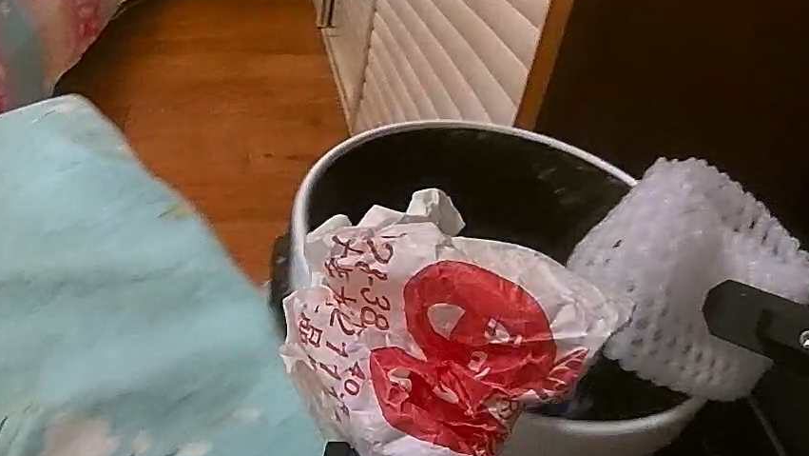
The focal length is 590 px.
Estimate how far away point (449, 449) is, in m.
0.097
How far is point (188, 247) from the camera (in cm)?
24.5
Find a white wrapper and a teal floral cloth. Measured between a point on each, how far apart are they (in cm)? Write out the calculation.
White wrapper: at (419, 342), depth ≈ 10.4 cm
Teal floral cloth: at (81, 424), depth ≈ 18.8 cm
Difference across the image ≈ 11.8 cm
Depth difference = 18.8 - 10.4 = 8.4 cm
Distance = sqrt(difference across the image^2 + depth difference^2) = sqrt(11.8^2 + 8.4^2) = 14.5 cm
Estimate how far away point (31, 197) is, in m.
0.253
